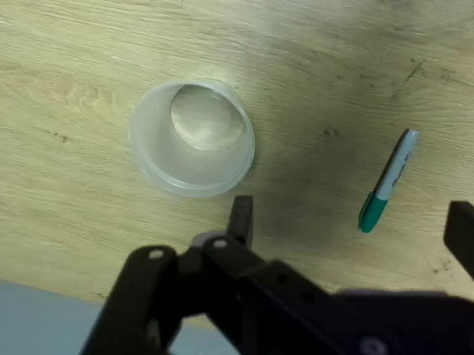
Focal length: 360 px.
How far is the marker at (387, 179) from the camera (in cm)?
43.7
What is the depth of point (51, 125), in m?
0.42
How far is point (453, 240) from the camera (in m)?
0.15
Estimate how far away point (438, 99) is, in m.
0.39
